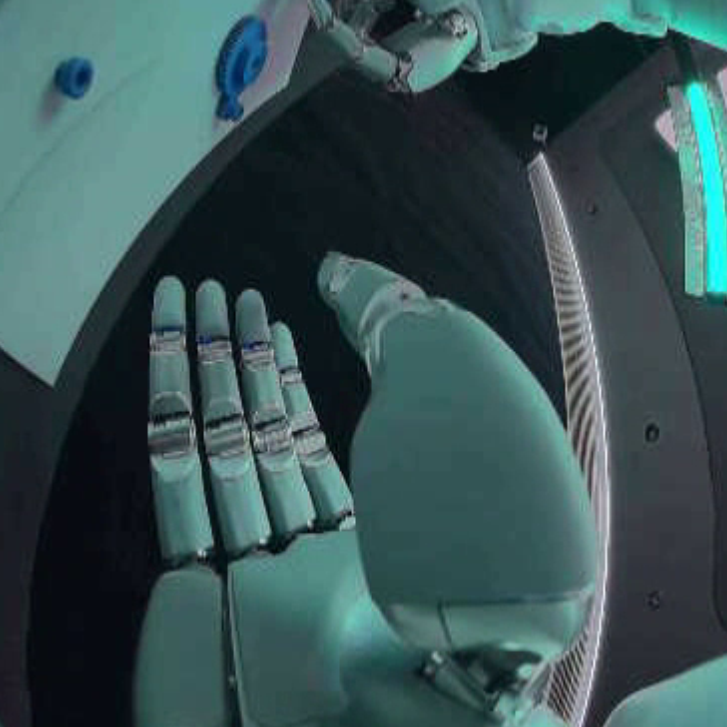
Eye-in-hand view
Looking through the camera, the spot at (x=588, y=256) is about 154.8 centimeters away.
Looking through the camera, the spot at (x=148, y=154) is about 13.0 centimeters away.
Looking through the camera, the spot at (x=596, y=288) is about 145.3 centimeters away.
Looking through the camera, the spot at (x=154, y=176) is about 14.9 centimeters away.
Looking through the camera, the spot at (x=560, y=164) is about 188.8 centimeters away.
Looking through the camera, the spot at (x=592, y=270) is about 150.0 centimeters away.
